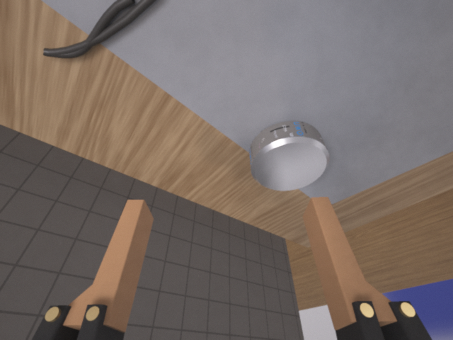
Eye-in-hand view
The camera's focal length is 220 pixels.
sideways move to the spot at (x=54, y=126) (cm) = 19.1 left
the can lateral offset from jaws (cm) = 6.4 right
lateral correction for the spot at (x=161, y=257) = left
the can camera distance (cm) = 22.8
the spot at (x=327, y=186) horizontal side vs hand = right
